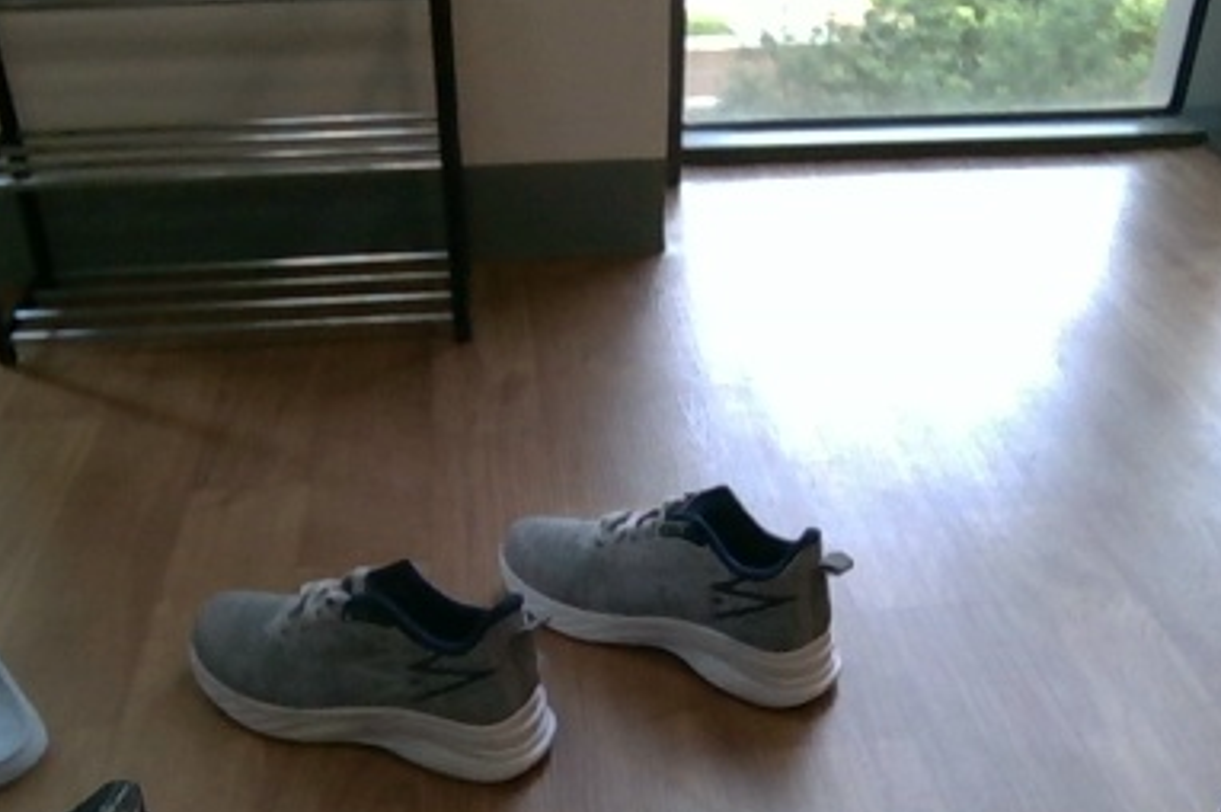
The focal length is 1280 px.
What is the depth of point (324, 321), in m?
1.386
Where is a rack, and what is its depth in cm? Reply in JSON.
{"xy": [23, 167], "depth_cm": 137.3}
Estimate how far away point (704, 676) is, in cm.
87.0
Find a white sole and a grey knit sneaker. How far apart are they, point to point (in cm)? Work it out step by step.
White sole: at (481, 752), depth ≈ 77.0 cm
Grey knit sneaker: at (685, 577), depth ≈ 83.7 cm
Difference in the image plane ≈ 16.6 cm
Depth difference = 83.7 − 77.0 = 6.7 cm
Straight-line distance = √(difference in the image plane² + depth difference²) = √(16.6² + 6.7²) = 17.9 cm
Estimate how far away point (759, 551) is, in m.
0.836
